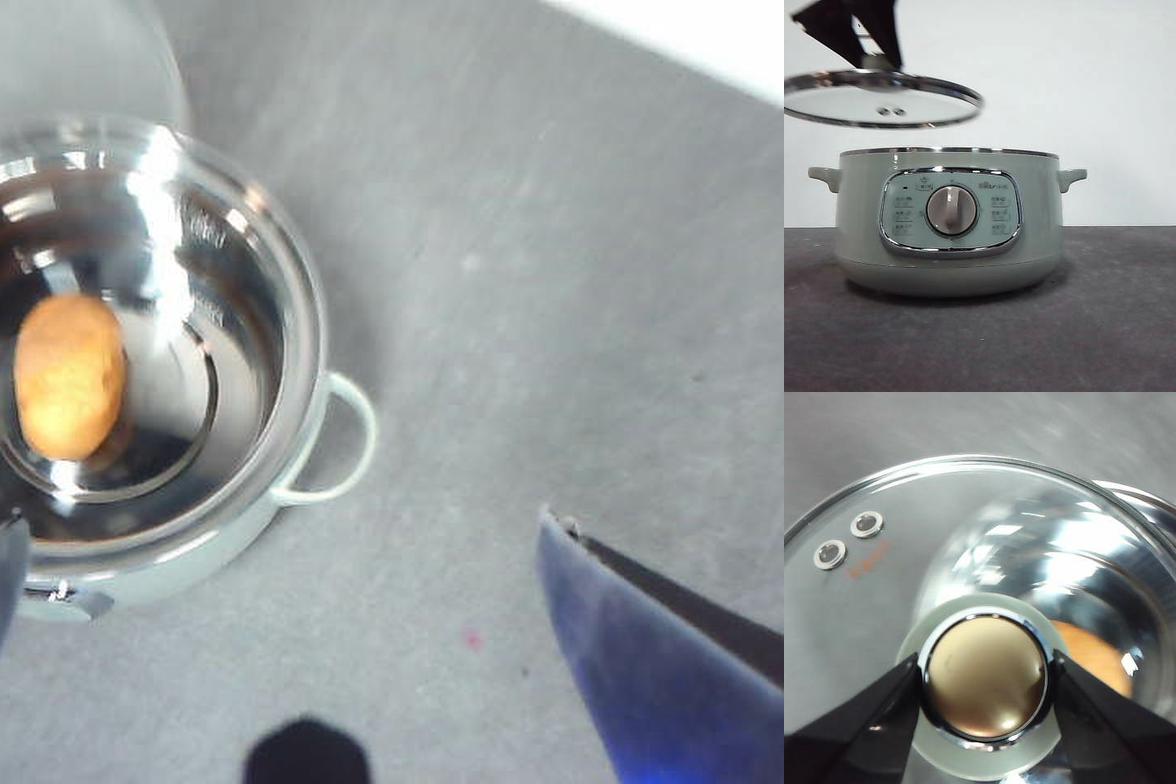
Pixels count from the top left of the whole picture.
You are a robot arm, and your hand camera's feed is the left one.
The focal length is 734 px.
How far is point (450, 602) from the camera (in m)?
0.474
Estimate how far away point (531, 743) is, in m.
0.451
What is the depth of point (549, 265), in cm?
56.6
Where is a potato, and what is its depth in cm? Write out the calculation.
Pixel: (69, 376)
Edges: (69, 294), (69, 459)
Span in pixels = 459 − 294 = 165 px
Actual span ≈ 9.0 cm
Depth = focal length × actual span ÷ span in pixels = 734 × 9.0 ÷ 165 = 40.0 cm
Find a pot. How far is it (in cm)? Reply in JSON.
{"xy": [167, 389], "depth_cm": 47.4}
